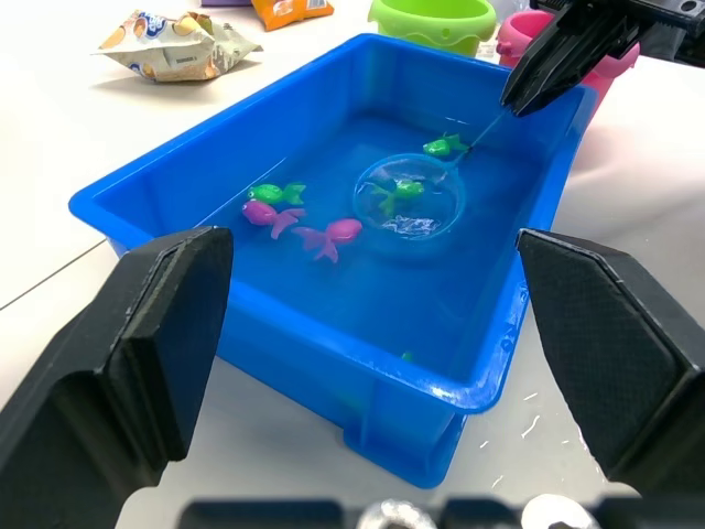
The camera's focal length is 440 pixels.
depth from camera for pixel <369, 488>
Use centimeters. The camera is 17.5cm from pixel <369, 488>.
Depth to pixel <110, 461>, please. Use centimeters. Roughly 6.0cm from the viewpoint.
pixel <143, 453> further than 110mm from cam No
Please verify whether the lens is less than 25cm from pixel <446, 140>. No
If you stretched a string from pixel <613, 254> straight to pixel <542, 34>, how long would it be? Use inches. Looks like 8.8in.
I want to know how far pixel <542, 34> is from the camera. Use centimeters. About 24.3cm from the camera.
